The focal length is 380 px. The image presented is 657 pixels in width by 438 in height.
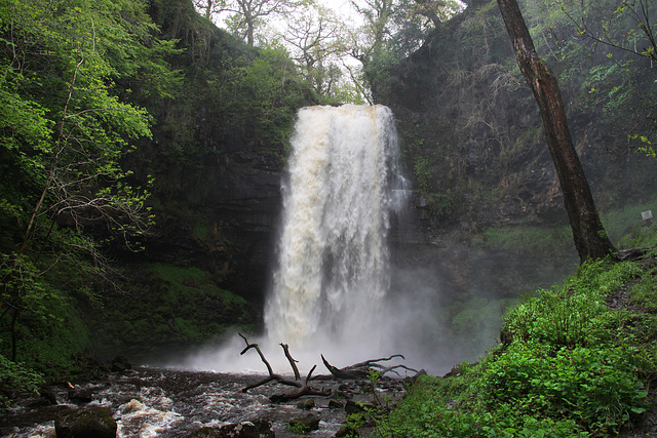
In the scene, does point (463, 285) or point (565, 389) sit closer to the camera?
point (565, 389)

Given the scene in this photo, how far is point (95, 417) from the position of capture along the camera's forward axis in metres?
5.32

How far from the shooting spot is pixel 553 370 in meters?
3.68

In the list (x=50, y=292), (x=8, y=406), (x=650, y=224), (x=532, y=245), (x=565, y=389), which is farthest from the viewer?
(x=532, y=245)

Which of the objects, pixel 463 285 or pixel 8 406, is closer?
pixel 8 406

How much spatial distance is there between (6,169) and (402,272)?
13505 millimetres

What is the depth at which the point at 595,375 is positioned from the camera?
340 cm

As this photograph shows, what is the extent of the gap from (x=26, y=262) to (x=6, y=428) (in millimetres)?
2755

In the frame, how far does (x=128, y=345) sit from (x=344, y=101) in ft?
68.3

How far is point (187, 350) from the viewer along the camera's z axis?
46.8ft

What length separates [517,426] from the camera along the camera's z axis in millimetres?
3254

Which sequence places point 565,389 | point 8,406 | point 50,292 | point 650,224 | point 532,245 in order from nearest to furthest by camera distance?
point 565,389
point 8,406
point 50,292
point 650,224
point 532,245

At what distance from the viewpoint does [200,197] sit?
16.5m

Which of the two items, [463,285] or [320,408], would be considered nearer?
[320,408]

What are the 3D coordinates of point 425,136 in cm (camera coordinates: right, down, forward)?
(458, -388, 1811)

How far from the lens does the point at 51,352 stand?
30.6 ft

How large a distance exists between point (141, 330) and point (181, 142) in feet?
24.9

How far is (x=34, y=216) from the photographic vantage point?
6.02 m

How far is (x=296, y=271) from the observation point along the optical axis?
1545 cm

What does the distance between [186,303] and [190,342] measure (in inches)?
60.4

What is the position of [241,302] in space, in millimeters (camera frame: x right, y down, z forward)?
(-3748, 3593, 16578)

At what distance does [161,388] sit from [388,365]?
7799mm

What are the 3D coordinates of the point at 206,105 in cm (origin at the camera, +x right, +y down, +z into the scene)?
(-538, -504, 1698)
